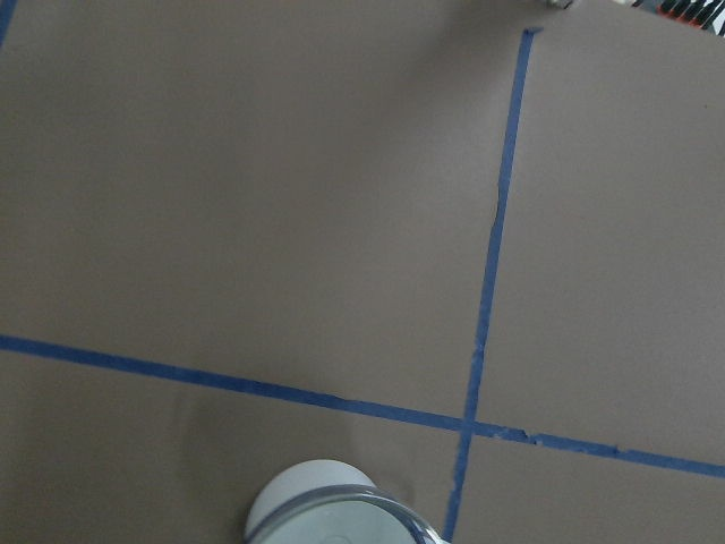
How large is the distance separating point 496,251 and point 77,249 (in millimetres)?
275

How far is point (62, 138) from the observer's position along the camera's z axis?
1.105 ft

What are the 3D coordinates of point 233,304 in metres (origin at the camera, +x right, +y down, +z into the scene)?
(-0.083, 0.019, 0.340)

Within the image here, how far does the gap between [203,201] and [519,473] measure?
279 mm

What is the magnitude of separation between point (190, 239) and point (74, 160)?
89mm

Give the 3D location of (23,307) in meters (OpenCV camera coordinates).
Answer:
(-0.209, 0.021, 0.323)

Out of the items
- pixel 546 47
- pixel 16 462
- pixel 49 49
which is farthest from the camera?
pixel 546 47

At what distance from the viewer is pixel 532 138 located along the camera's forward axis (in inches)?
14.93

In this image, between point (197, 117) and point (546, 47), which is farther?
point (546, 47)

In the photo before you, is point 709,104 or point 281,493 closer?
point 281,493

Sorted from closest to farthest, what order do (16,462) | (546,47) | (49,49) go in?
(16,462)
(49,49)
(546,47)

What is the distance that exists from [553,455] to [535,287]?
11.6 cm

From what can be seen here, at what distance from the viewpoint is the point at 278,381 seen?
13.40 inches

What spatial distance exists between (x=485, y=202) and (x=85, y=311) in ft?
0.89

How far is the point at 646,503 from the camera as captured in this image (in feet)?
1.23

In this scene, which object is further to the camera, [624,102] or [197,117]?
[624,102]

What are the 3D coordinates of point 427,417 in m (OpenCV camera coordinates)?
(0.043, 0.096, 0.351)

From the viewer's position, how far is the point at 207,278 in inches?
13.34

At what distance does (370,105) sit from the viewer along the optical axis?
0.37 metres

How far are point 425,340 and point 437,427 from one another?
0.192 feet

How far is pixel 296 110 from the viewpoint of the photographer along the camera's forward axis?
14.10 inches

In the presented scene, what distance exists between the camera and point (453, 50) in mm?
380

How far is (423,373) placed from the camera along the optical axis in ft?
1.16
